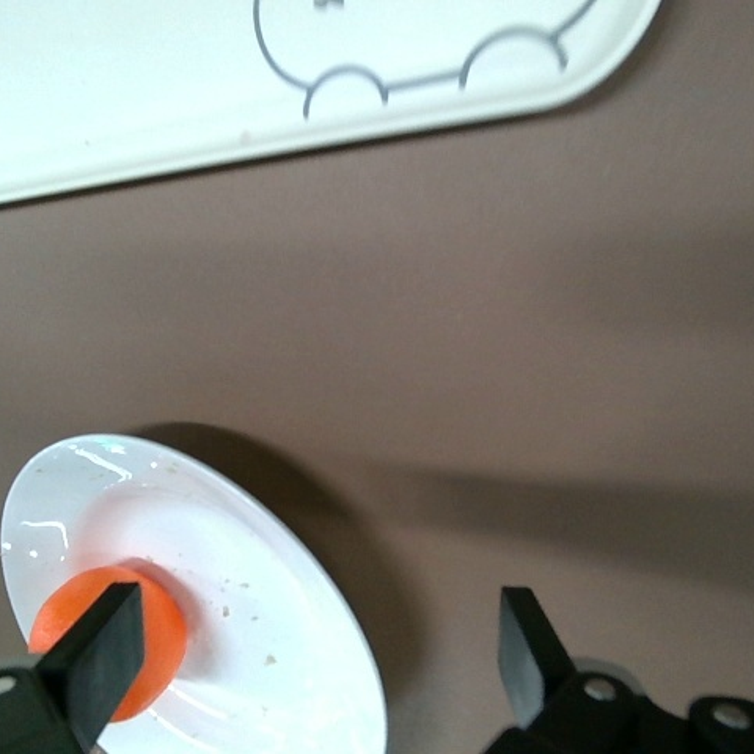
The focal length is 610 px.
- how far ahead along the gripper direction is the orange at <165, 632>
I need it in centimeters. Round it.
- 13 centimeters.
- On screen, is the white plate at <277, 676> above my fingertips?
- No.
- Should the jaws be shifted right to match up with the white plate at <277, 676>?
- No.
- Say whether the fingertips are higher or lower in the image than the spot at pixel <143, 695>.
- Higher.
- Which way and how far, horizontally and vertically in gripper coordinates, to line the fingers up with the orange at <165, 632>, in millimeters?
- Left by 89 millimeters, down by 83 millimeters.
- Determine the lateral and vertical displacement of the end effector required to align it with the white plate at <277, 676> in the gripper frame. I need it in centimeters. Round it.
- Left by 3 centimeters, down by 11 centimeters.
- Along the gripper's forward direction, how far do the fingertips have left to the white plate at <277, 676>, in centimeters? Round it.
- 13 centimeters.
